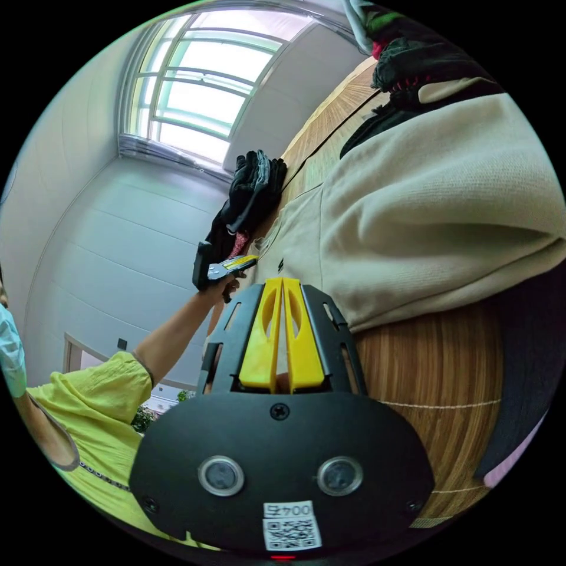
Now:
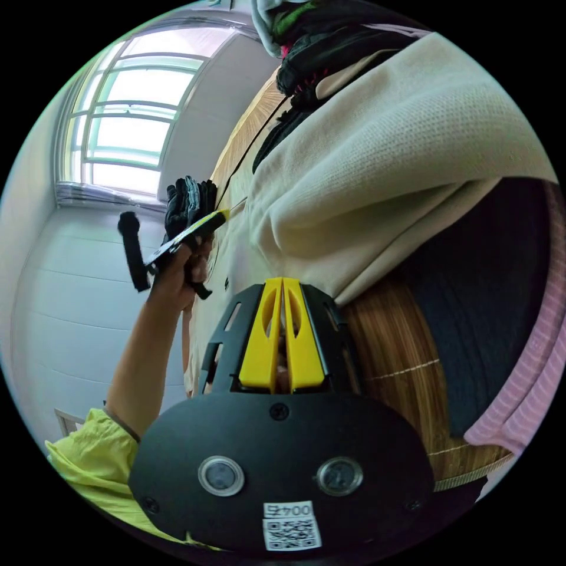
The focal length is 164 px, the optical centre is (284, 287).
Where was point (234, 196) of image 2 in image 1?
[309, 178]
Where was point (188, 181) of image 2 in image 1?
[260, 155]
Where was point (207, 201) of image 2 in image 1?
[276, 178]
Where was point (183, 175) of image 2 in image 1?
[255, 148]
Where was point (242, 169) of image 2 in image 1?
[321, 153]
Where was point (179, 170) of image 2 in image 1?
[249, 144]
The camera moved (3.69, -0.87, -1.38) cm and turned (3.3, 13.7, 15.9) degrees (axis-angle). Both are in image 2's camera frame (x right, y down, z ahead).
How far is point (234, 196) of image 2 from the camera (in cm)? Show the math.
Match in image 1: (309, 178)
Lens distortion: too large to triangulate
Depth ≈ 40.8 cm
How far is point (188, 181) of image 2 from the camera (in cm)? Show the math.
Match in image 1: (260, 155)
Lens distortion: too large to triangulate
Depth ≈ 61.6 cm
